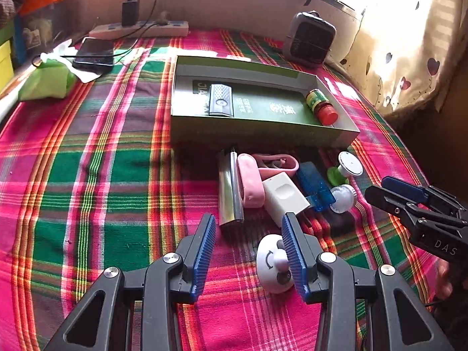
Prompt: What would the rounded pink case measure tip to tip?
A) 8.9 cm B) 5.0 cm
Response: B) 5.0 cm

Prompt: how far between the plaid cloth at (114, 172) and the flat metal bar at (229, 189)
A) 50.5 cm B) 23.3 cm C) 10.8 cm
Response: C) 10.8 cm

